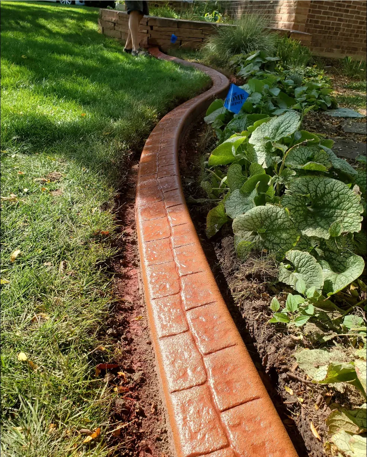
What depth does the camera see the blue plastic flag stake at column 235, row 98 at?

It's 1.569 m away.

